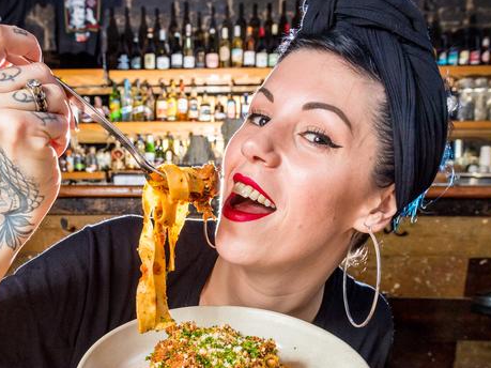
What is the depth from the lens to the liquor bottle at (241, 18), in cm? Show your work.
Edges: (243, 3), (239, 35)
Actual size parallel to the image plane ~ 35.6 cm
Size in pixels = sqrt((243 - 239)**2 + (35 - 3)**2) = 32 px
Focal length ~ 520 px
Distance from the camera = focal length * actual size / size in pixels = 520 * 35.6 / 32 = 578.5 cm
